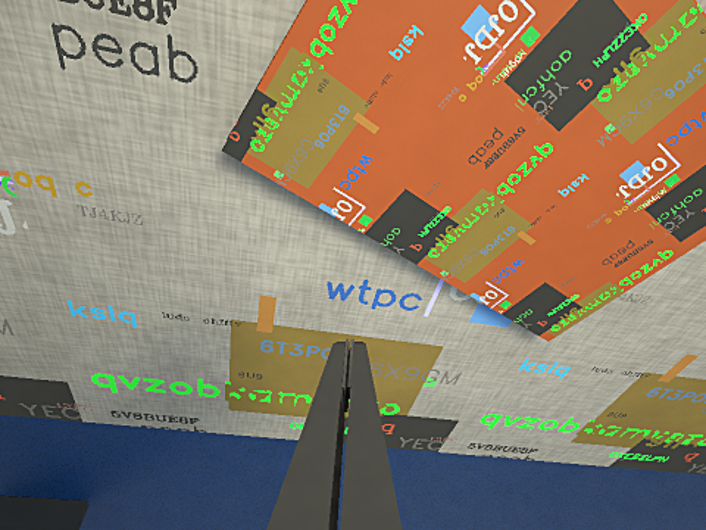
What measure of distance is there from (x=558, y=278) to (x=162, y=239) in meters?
0.24

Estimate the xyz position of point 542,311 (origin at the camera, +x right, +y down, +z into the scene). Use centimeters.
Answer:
(12.5, 3.1, 28.9)

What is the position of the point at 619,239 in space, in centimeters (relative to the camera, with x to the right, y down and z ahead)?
(15.3, -1.5, 24.9)

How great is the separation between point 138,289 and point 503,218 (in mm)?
231

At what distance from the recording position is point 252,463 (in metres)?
2.28

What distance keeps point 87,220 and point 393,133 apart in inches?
7.08

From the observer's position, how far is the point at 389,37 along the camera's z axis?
183mm

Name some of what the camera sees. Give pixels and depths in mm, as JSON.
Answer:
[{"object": "book", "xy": [516, 109], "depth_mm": 202}]

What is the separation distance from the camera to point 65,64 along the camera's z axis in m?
0.20

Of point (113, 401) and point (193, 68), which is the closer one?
point (193, 68)

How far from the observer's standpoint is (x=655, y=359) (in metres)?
0.34

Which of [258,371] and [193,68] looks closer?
[193,68]

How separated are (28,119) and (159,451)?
233.3 cm

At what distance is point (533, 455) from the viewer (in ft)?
1.48

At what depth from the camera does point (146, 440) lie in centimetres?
212.7

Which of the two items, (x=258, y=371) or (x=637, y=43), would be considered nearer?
(x=637, y=43)

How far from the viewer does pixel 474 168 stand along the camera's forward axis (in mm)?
221

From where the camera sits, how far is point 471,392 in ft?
1.23
